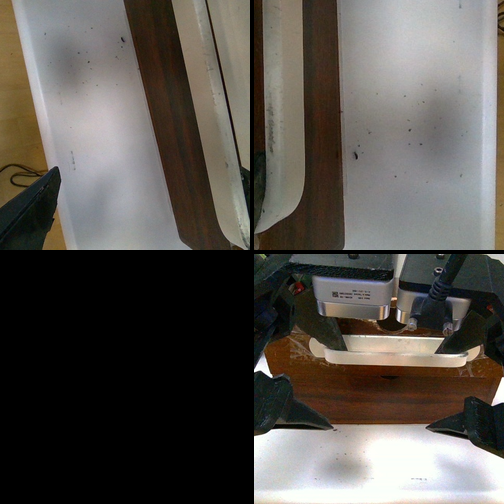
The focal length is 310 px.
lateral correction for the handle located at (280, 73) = left
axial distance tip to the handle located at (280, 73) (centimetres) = 0.7
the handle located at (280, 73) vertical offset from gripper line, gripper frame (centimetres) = up 3.0
